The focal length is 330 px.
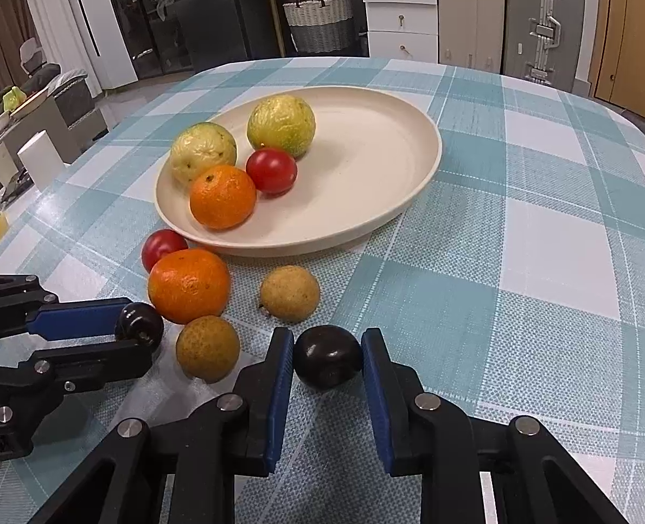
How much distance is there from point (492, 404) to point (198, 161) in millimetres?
213

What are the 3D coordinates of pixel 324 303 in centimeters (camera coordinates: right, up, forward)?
(0.1, -2.0, 16.3)

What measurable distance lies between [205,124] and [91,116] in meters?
1.673

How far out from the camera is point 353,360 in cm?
11.8

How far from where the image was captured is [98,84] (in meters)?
2.521

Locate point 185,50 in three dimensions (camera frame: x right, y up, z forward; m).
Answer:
(-1.036, 1.589, 1.976)

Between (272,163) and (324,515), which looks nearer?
(324,515)

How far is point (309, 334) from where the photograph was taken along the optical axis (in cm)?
12.2

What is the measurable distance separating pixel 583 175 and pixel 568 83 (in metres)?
1.405

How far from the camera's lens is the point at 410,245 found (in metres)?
0.179

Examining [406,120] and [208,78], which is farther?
[208,78]

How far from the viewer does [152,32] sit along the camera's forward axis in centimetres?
194.1

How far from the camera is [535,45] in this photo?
0.984 metres

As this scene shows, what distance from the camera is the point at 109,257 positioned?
210mm

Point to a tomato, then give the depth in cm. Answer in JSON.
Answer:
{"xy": [273, 171], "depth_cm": 19.9}

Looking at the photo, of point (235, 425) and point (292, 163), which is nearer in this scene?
point (235, 425)

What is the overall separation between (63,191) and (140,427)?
1.240 ft

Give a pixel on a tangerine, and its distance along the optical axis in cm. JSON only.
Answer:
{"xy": [222, 197], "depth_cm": 18.1}

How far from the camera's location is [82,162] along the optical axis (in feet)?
1.125
